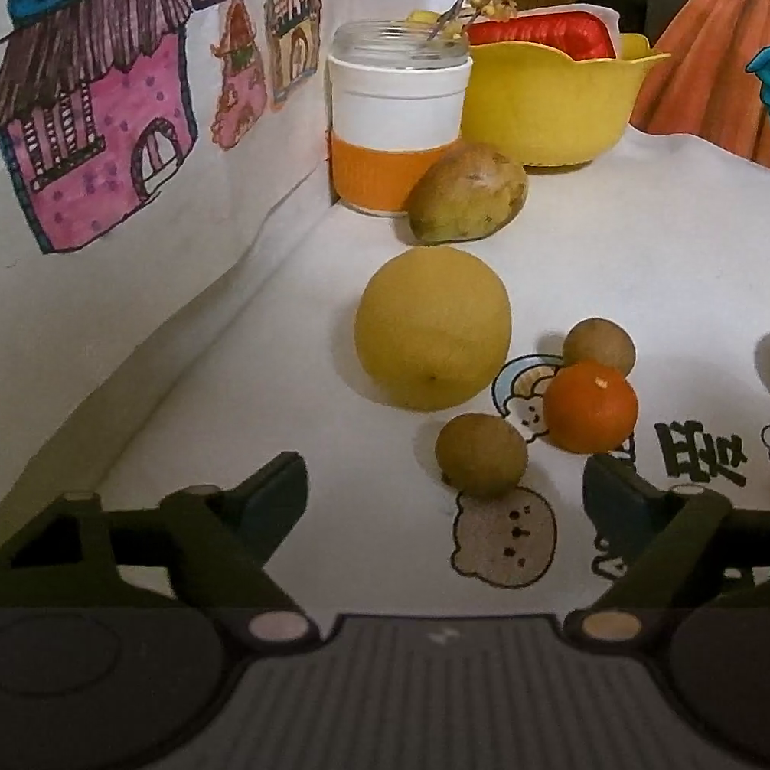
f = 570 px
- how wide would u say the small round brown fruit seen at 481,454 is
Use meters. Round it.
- 0.03 m
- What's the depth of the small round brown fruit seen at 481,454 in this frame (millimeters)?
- 167 mm
